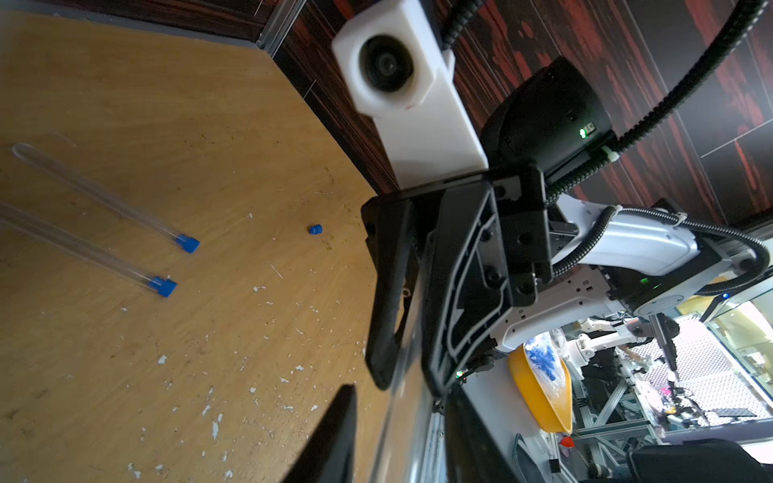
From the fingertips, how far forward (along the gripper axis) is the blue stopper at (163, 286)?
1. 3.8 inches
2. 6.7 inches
2
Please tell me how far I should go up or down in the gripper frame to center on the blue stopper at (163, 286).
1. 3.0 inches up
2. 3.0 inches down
2
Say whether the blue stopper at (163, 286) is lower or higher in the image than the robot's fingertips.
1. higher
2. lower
1
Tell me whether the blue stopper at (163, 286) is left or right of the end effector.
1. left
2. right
1
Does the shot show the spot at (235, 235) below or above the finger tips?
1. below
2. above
2
